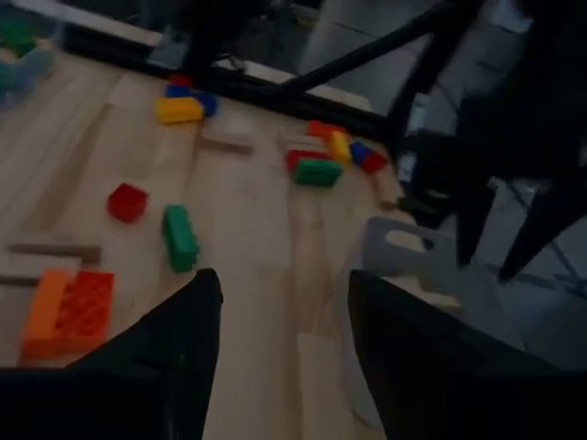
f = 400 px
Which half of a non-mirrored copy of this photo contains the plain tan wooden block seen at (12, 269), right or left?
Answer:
left
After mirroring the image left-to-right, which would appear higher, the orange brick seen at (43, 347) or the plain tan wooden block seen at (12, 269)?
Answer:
the plain tan wooden block
